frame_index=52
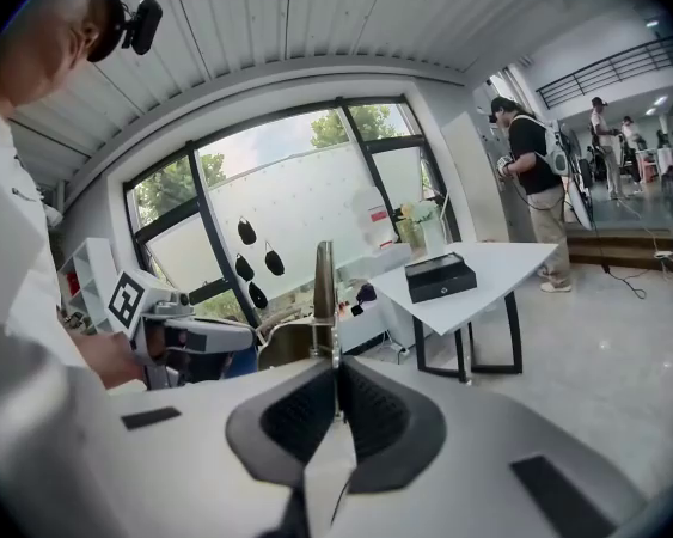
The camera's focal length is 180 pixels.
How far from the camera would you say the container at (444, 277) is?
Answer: 0.6 meters.
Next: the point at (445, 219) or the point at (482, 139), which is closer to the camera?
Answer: The point at (482, 139).
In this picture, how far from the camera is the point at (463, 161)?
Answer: 1.6 meters.
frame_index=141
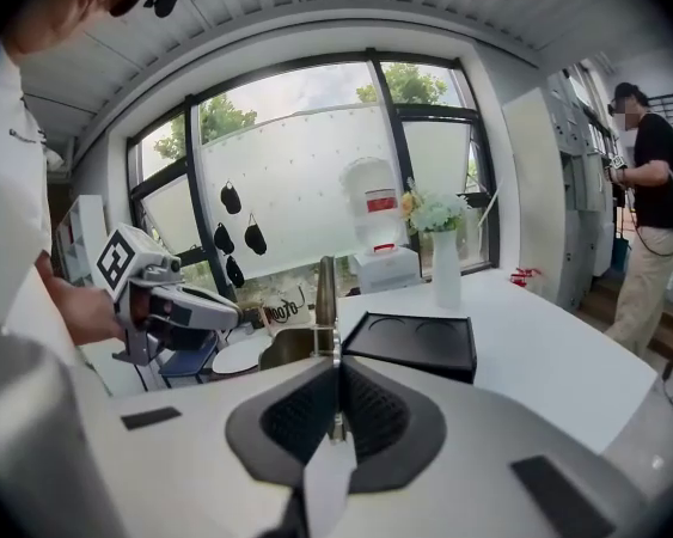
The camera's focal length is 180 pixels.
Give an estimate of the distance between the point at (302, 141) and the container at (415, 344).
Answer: 1.6 meters.
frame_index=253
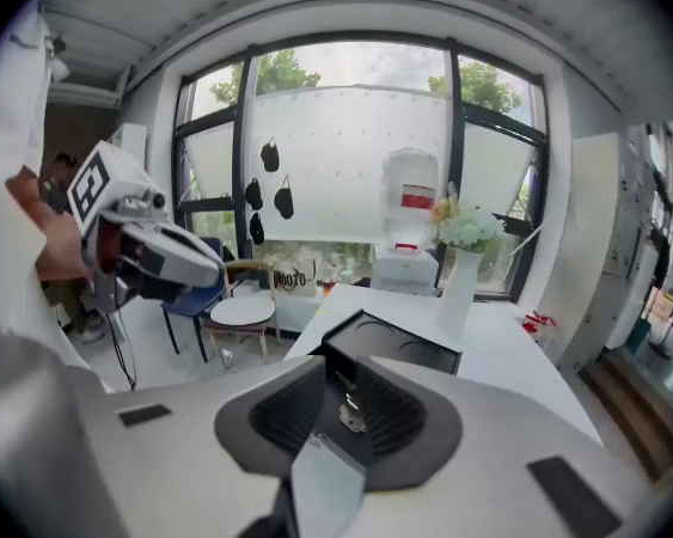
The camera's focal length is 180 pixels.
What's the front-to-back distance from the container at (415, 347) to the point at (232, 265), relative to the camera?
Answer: 0.8 meters.
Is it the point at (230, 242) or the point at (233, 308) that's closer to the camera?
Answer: The point at (233, 308).
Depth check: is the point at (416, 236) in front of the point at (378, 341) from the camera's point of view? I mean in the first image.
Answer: No.
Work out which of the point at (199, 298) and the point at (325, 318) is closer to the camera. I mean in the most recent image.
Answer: The point at (325, 318).
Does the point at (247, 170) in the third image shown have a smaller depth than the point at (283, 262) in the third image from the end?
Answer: Yes.
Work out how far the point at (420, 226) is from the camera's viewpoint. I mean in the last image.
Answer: 0.8 meters.
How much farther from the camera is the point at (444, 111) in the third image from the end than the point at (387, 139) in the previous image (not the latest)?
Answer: 0.4 meters.
